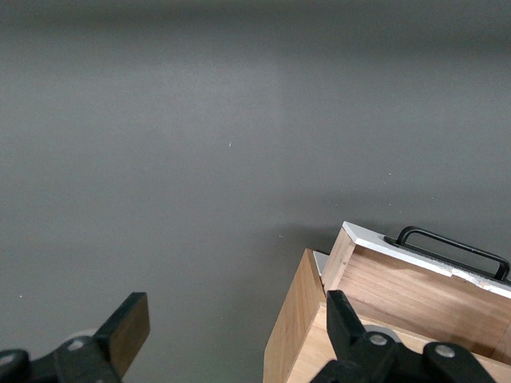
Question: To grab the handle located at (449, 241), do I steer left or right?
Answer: right

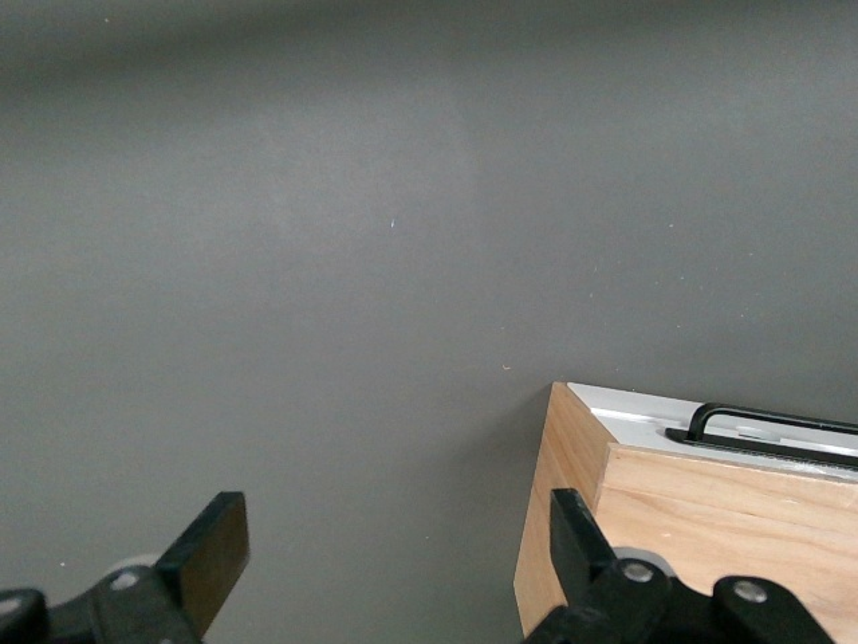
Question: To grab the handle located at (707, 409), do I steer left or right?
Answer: right

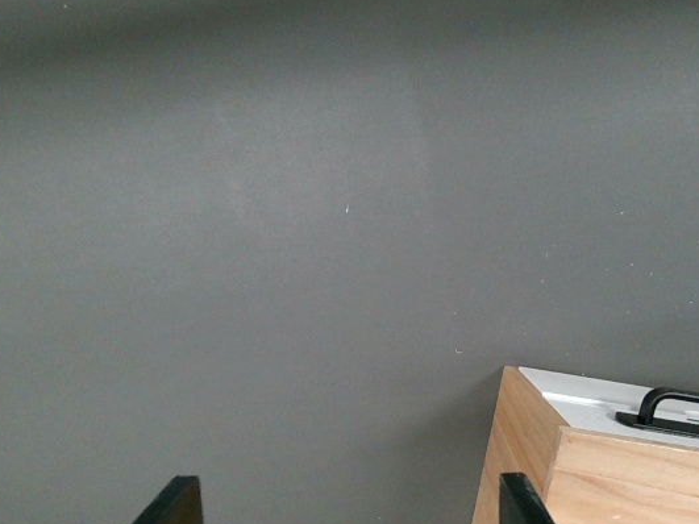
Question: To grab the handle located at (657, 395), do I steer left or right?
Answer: right

